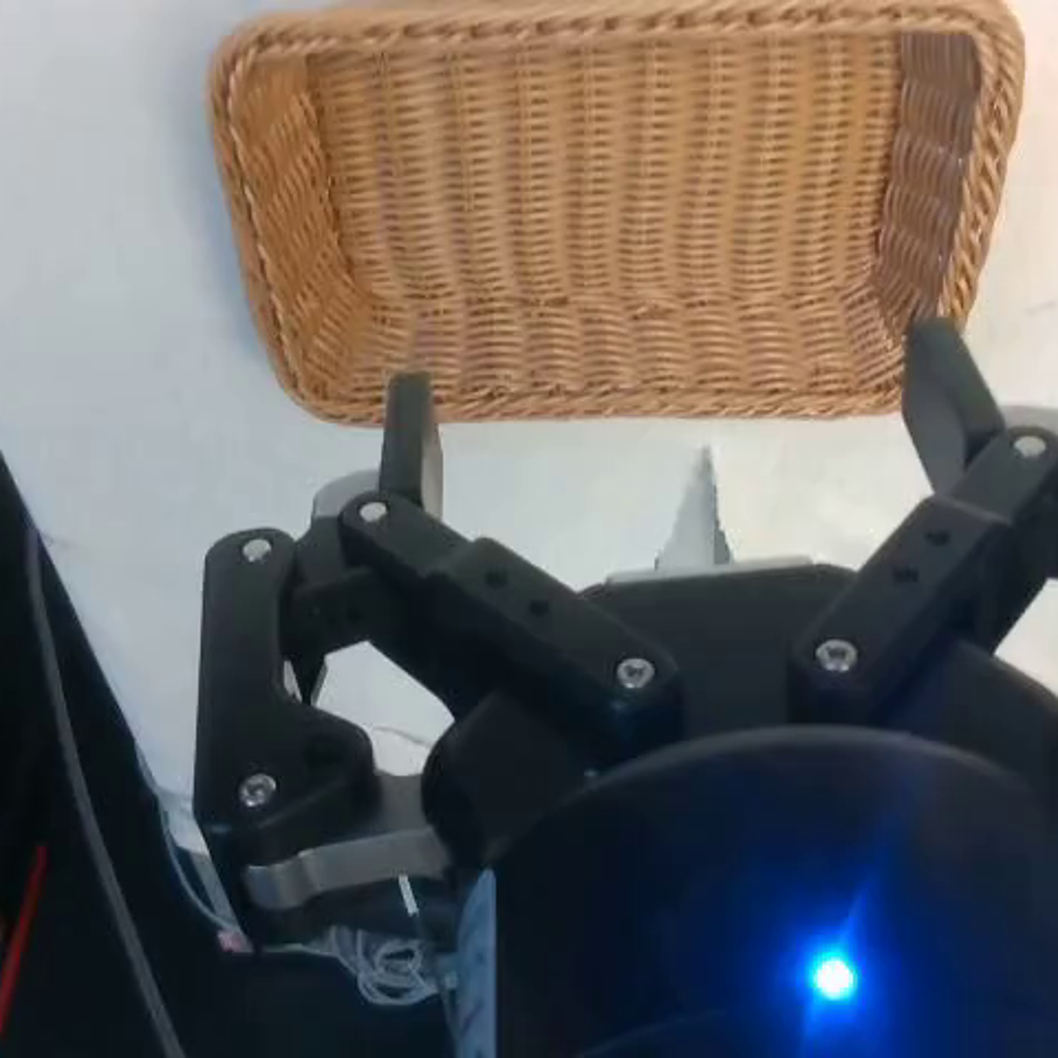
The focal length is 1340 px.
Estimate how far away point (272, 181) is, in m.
0.536
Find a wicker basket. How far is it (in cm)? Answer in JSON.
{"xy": [602, 208], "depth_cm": 58.1}
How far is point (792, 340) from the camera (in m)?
0.611
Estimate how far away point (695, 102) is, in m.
0.547
